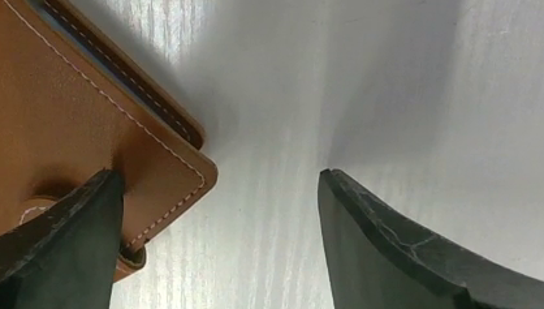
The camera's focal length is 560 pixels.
In the actual world, the spot at pixel (280, 227) is how far from the spot at pixel (316, 288)? Use cm.
2.5 centimetres.
what is distance of the spot at pixel (316, 288) to the camera
Use cm.
18.1 centimetres.
Which one is closer to the lens, the spot at pixel (280, 227) or the spot at pixel (258, 77), in this image?
The spot at pixel (258, 77).
I'd like the distance from the camera to the spot at pixel (254, 134). Use cm.
15.6 centimetres.
Distance from the spot at pixel (398, 286) to the spot at pixel (323, 140)? Use cm.
7.4 centimetres.
Please tell me the depth of the spot at pixel (398, 286) as seen from the camera. Use cm.
8.5 centimetres.
